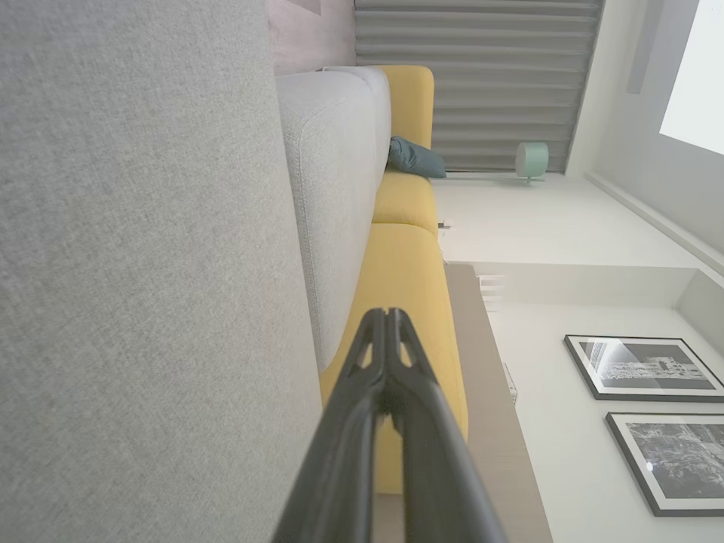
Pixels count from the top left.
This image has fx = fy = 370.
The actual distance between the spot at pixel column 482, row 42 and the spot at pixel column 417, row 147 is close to 5.0 ft.
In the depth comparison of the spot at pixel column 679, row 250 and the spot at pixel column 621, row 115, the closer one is the spot at pixel column 679, row 250.
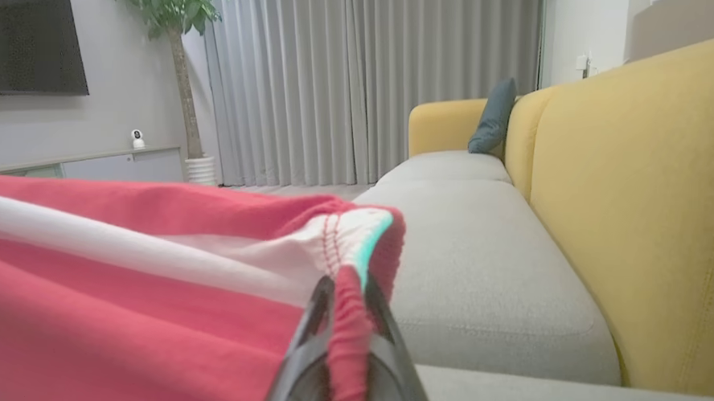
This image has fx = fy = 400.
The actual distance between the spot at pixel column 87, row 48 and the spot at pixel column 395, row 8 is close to 7.8 ft.
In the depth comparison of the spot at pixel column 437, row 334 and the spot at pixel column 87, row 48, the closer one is the spot at pixel column 437, row 334.
